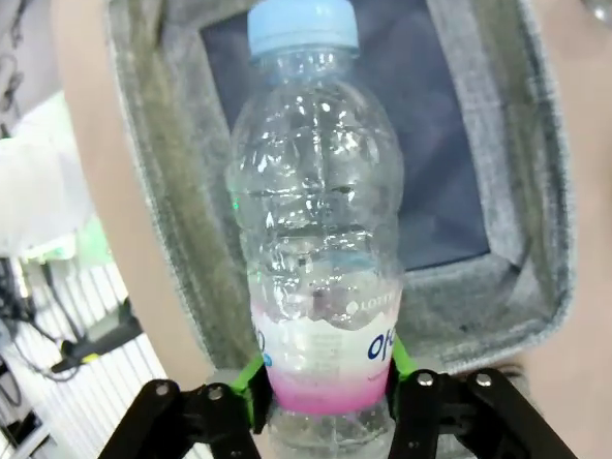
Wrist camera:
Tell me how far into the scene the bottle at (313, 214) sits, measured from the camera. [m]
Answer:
0.09 meters from the camera.
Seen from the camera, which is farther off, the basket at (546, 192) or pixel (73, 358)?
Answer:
Pixel (73, 358) lies farther out.
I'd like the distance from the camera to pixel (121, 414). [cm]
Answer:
That's 53 centimeters.
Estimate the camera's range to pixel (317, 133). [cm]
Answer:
8 centimeters.
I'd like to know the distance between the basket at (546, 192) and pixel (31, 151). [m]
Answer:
Around 0.51 meters, point to point.
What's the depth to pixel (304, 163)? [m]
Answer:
0.08 meters.
